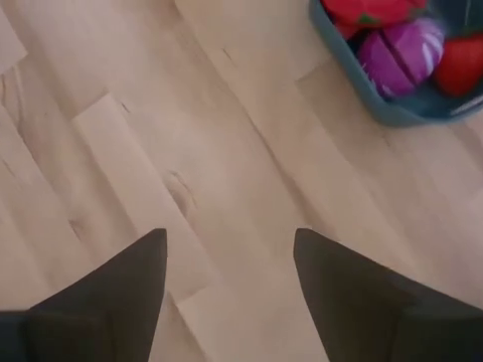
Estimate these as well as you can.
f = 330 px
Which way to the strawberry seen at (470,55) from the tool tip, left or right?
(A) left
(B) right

B

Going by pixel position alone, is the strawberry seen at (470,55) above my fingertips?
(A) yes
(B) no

A

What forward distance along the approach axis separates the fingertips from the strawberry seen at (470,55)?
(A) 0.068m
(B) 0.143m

B

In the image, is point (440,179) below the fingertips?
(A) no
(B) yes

A

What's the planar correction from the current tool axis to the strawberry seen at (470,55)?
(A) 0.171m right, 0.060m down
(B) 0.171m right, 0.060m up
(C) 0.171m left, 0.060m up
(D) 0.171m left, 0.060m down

B

